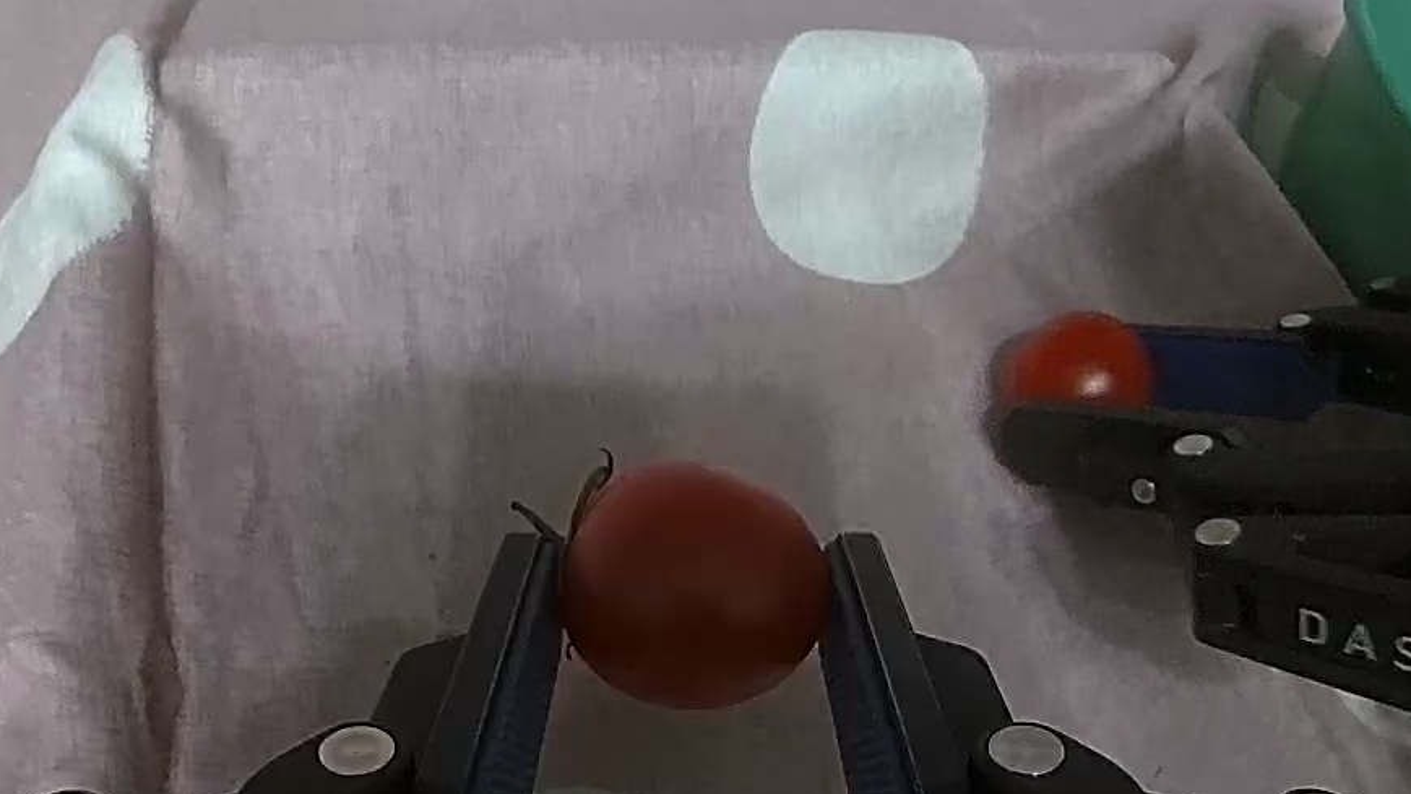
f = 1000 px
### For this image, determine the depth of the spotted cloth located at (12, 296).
Somewhere near 15.7 cm.

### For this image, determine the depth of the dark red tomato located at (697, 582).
Somewhere near 10.5 cm.

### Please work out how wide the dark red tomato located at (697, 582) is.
About 3.0 cm, judging by the image.

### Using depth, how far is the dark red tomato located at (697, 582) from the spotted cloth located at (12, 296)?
Estimated: 14.2 cm.

